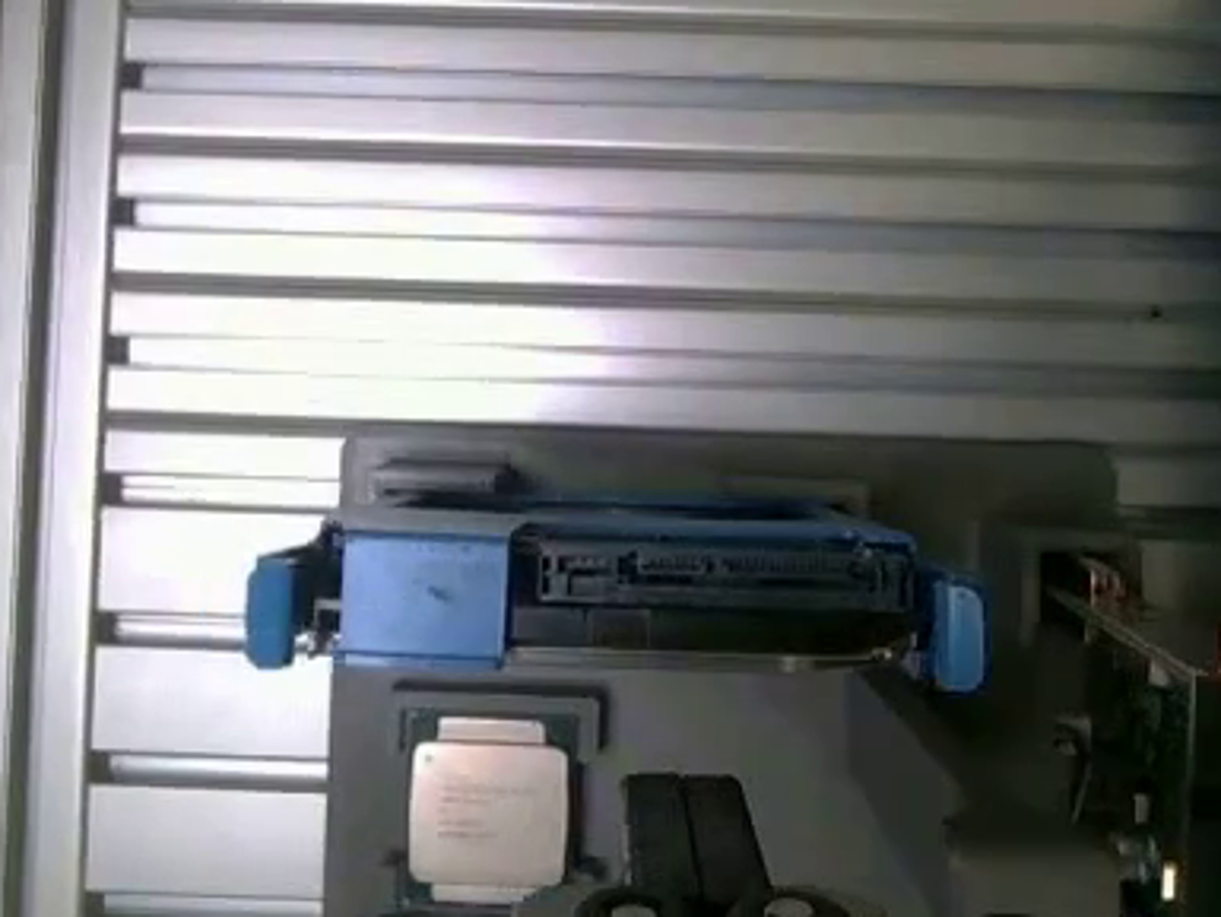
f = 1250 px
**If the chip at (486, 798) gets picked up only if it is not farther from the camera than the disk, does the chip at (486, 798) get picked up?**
no

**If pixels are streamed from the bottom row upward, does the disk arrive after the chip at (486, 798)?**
yes

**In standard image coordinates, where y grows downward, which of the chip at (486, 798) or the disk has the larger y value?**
the chip

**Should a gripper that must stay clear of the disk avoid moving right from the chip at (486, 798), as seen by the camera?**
yes

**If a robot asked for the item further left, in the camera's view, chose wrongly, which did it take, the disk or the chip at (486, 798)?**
the disk

